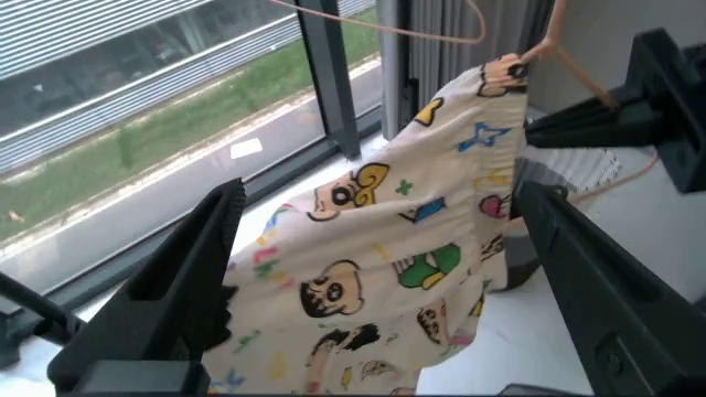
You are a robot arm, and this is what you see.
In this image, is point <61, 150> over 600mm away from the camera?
Yes

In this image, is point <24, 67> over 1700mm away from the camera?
No

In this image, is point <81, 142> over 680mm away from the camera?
Yes

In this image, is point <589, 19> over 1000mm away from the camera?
Yes

